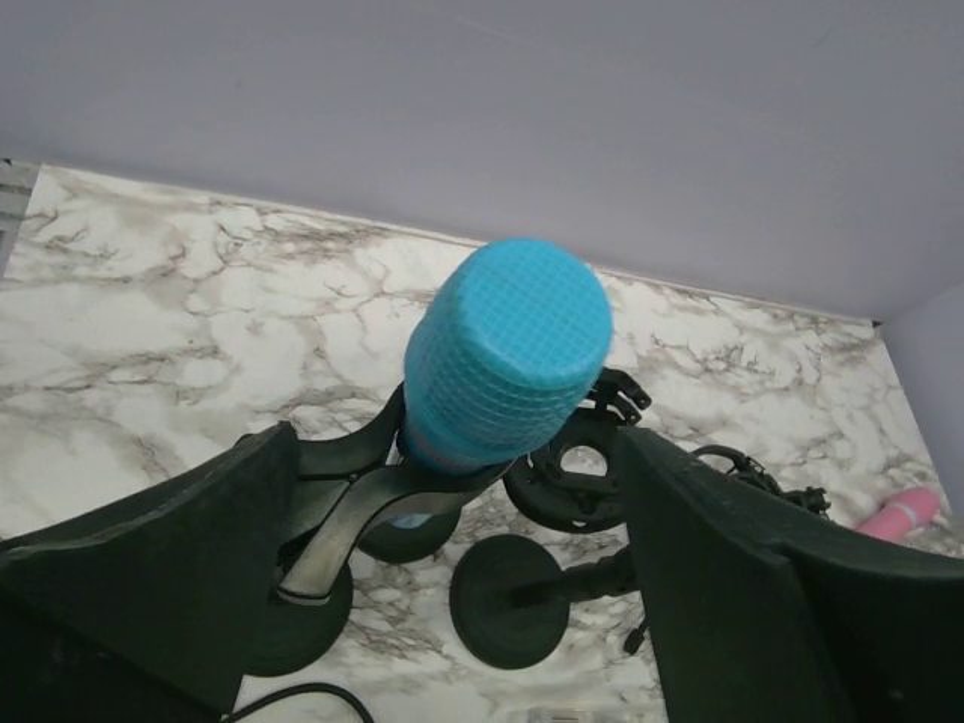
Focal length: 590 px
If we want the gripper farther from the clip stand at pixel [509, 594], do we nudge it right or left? left
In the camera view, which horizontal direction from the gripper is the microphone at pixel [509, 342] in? right
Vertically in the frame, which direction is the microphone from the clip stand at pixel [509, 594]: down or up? up
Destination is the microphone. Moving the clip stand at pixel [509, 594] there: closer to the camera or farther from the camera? closer
